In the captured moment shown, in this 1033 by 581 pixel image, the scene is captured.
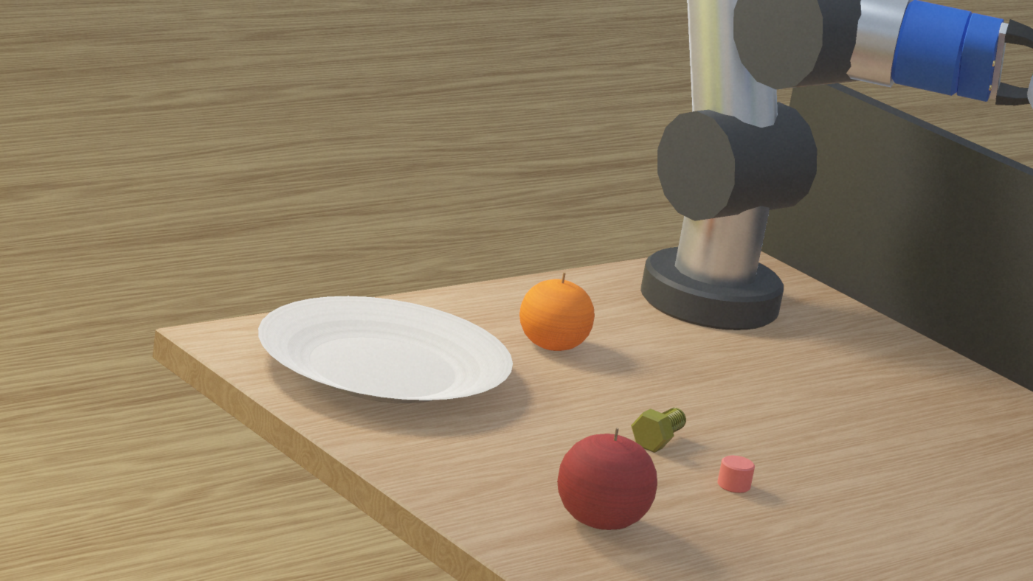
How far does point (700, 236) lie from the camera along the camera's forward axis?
2.481 metres

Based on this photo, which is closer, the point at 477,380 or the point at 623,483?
the point at 623,483

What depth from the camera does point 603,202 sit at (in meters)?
4.762

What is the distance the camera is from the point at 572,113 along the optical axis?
17.247 ft

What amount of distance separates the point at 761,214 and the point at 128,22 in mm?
3113

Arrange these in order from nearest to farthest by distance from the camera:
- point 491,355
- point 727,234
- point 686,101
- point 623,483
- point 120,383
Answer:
1. point 623,483
2. point 491,355
3. point 727,234
4. point 120,383
5. point 686,101

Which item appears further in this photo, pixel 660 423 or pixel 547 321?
pixel 547 321

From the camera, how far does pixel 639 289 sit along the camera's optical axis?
2.547m

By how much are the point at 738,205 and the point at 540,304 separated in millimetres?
237

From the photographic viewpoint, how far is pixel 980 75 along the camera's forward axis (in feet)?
7.167

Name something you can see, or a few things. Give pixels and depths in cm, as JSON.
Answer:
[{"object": "cylinder", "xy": [736, 474], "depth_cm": 212.6}, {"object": "plate", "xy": [385, 349], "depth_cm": 229.3}]

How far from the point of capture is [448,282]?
4251 mm

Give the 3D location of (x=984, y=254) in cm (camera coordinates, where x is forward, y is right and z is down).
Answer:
(252.9, 45.9, -3.6)

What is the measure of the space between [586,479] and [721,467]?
18.5 cm

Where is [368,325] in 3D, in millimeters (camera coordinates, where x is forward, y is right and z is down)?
(2324, -133, 32)

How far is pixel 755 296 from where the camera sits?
8.132 feet

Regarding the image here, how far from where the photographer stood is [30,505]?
10.766 ft

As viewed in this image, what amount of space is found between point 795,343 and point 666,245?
212.5 cm
